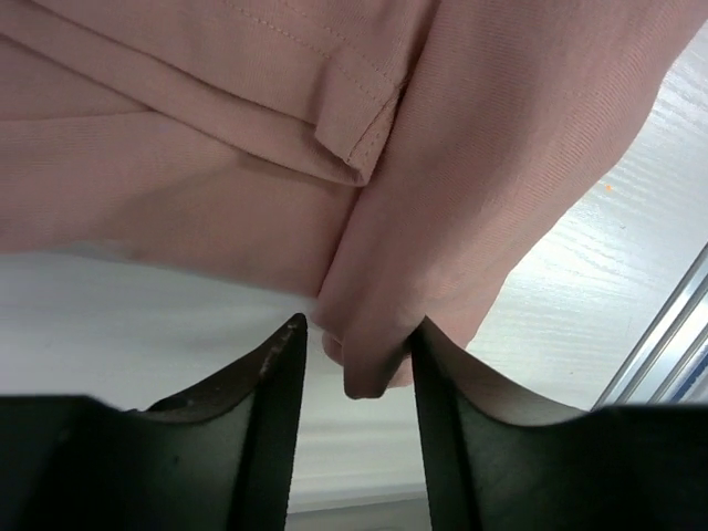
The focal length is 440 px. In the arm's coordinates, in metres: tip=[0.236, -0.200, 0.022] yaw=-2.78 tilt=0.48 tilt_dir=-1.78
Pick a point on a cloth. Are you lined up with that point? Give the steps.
Cloth: pixel (367, 157)
Going straight down, the gripper lands at: (355, 321)
Gap right in the image ≈ 0.004 m
Gap up in the image ≈ 0.056 m
Image right, in the arm's axes = (cos(yaw), sin(yaw)) = (cos(-2.78), sin(-2.78)) = (-0.935, -0.354)
Image up, in the arm's axes = (-sin(yaw), cos(yaw)) = (0.354, -0.935)
Move = gap right × image right + gap up × image up = 0.004 × (-0.935, -0.354) + 0.056 × (0.354, -0.935) = (0.016, -0.054) m
New position = tip + move = (0.236, -0.200) + (0.016, -0.054) = (0.252, -0.254) m
Distance to move = √(0.016² + (-0.054)²) = 0.056 m
Lined up (within 0.02 m)? 0.056 ≥ 0.02, so no
